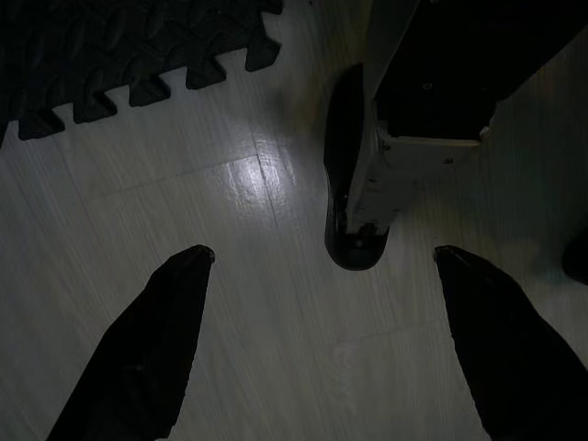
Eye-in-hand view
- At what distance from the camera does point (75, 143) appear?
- The camera depth at point (75, 143) is 0.406 m.
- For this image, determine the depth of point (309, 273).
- From the lens, point (309, 273) is about 0.469 m away.
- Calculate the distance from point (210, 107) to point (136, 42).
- The direct distance between point (210, 107) and point (136, 42) works out to 0.090 m.
